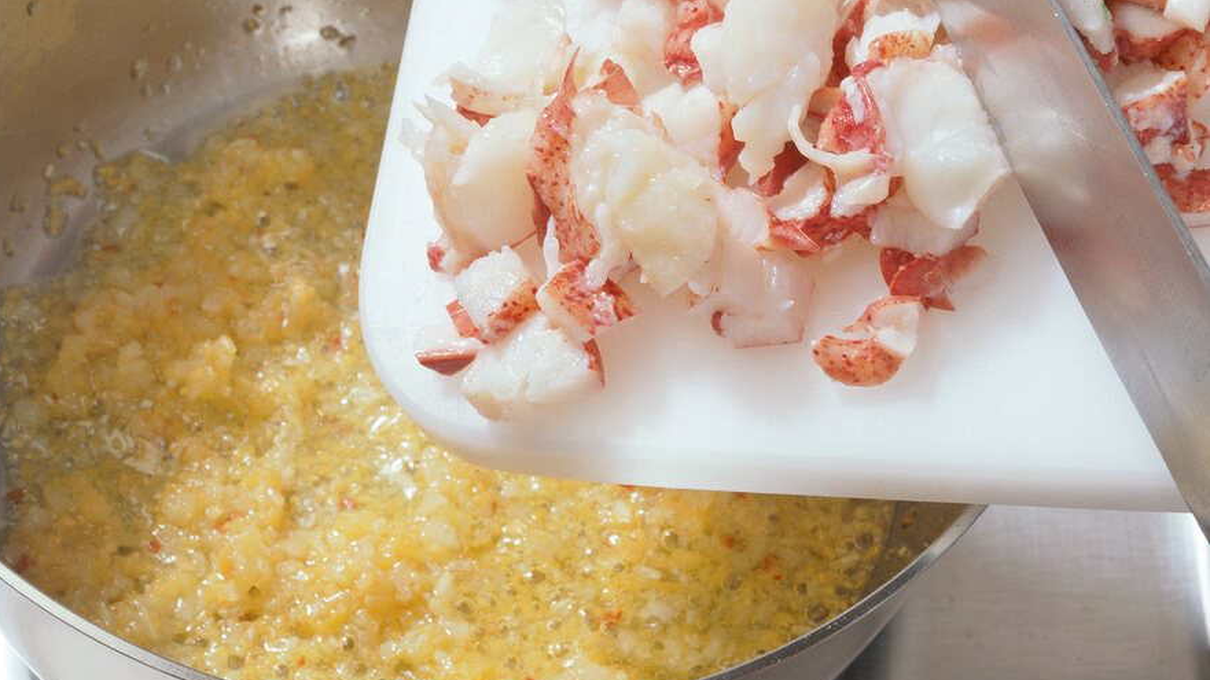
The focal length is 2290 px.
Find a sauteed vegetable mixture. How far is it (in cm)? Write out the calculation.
Location: (330, 484)
Endpoints: (3, 297), (740, 660)
Apparent size = √((740 − 3)² + (660 − 297)²) = 822 px
Physical size ≈ 14.1 cm
Distance = focal length × physical size / apparent size = 2290 × 14.1 / 822 = 39.3 cm
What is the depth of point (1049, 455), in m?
0.301
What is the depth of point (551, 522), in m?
0.387
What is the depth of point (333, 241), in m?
0.432
